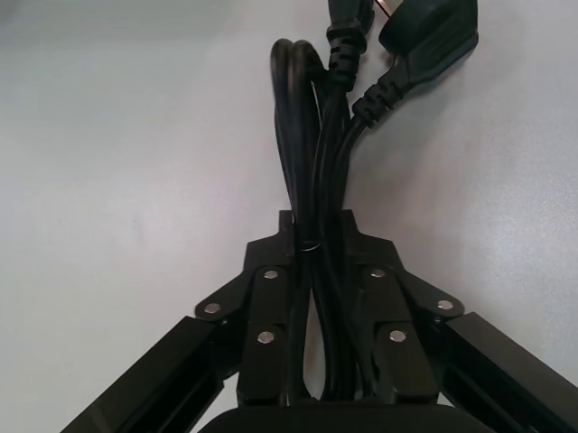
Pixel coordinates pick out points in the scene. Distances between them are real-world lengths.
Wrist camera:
Prompt: Kindly provide the distance between the spot at (496, 140) and the spot at (541, 133).
Response: 1.8cm.

Prompt: Report the depth value at the spot at (173, 141).
Response: 21.9cm.

Prompt: How far away does the spot at (162, 51) sit from the point where this was shot?
Response: 22.1cm.

Prompt: Please tell me whether the spot at (223, 182) or the spot at (496, 140) is farther from the camera.
Response: The spot at (223, 182).

Prompt: Which is nearer to us in this shot, the spot at (554, 27) or the spot at (164, 63)?
Response: The spot at (554, 27).

